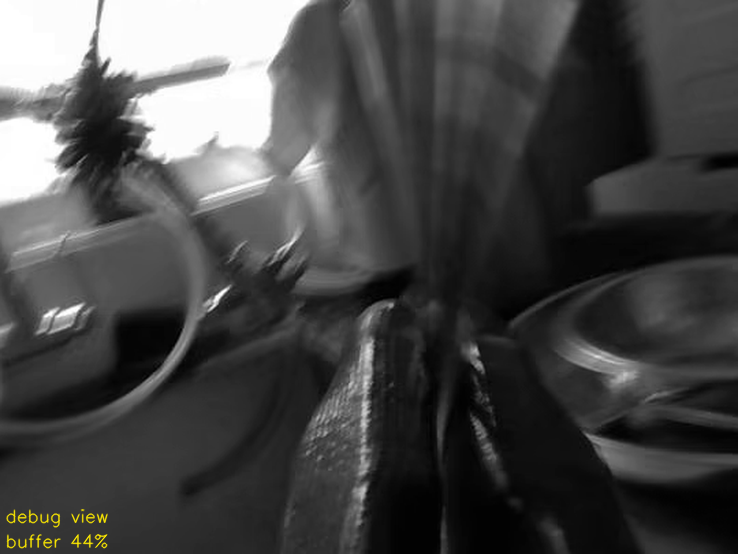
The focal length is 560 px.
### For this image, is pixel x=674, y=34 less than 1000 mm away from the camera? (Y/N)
Y

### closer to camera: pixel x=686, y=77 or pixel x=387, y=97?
pixel x=387, y=97

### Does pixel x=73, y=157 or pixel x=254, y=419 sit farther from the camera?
pixel x=254, y=419

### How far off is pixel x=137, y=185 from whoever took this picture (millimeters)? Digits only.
356

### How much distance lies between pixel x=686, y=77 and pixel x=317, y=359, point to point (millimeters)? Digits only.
453

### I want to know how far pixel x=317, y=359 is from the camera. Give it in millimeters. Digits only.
501

